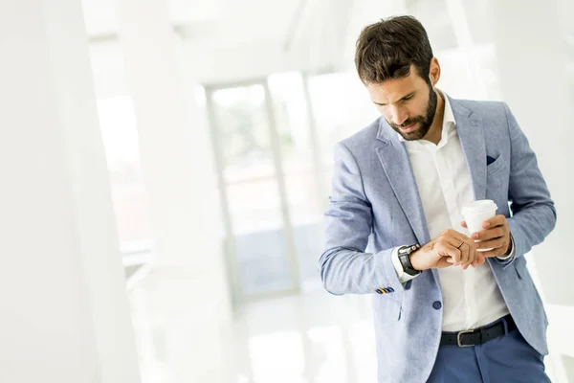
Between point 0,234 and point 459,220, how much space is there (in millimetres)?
1196

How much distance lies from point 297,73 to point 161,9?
3.19 metres

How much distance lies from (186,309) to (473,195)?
370 centimetres

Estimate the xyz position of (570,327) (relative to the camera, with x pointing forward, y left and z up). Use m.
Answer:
(2.25, -1.15, -0.55)

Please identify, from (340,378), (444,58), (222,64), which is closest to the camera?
(444,58)

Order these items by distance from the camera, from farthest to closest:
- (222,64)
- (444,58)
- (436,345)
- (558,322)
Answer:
(222,64), (444,58), (558,322), (436,345)

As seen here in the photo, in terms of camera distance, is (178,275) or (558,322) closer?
(558,322)

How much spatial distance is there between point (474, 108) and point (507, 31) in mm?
1051

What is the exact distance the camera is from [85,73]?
1759mm

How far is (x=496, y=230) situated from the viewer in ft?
4.26

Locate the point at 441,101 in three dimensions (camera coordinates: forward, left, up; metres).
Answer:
(1.59, -0.45, 0.26)

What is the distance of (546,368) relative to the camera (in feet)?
7.92

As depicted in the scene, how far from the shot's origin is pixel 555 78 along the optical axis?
7.58 ft

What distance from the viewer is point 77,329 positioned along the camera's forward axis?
1.53 metres

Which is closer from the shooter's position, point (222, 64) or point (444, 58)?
point (444, 58)

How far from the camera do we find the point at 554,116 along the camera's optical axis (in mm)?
2332

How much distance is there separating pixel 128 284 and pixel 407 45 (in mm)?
2245

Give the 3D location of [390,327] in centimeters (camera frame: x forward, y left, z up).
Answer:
(151, -28, -37)

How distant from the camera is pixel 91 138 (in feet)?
5.64

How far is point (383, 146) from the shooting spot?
5.02 feet

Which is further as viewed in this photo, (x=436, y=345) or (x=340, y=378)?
(x=340, y=378)

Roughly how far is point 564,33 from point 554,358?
4.46ft

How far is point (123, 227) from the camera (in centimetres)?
825
